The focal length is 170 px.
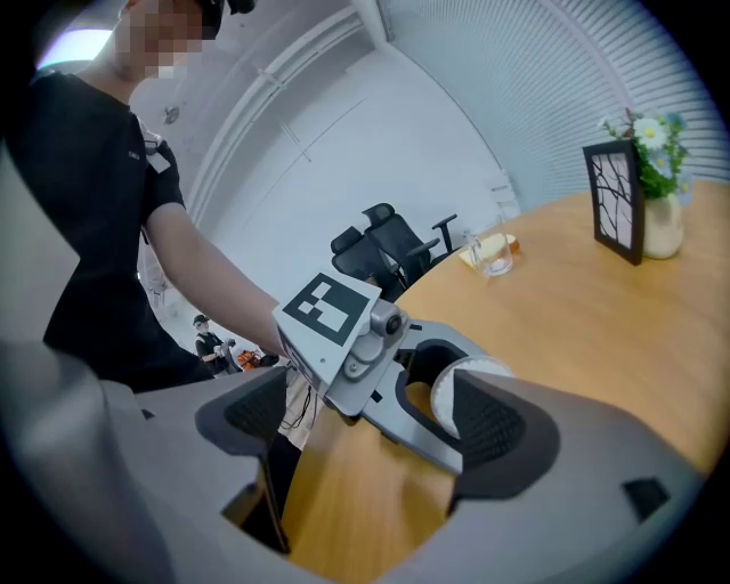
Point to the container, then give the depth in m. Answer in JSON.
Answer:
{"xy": [445, 402], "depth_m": 0.101}

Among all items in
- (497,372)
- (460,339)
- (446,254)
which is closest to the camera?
(497,372)

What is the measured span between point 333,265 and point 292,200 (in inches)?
38.72

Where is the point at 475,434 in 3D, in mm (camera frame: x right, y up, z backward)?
(47, -62, -53)

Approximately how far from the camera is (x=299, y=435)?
50.36 inches

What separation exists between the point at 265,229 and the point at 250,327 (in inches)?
96.33

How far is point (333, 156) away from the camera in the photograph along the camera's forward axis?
1.574 m

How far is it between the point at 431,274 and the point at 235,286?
1.612ft

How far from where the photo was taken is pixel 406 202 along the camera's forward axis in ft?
5.170

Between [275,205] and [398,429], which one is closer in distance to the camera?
[398,429]

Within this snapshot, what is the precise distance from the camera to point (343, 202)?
5.716ft

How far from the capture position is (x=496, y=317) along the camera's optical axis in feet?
0.718

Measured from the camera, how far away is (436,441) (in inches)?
3.53

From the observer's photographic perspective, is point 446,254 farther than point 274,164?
No

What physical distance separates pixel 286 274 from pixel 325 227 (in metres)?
0.905

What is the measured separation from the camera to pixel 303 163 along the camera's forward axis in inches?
65.97

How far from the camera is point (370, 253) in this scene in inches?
69.37

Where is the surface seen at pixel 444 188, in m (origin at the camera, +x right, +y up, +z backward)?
(0.747, 0.958, -1.421)
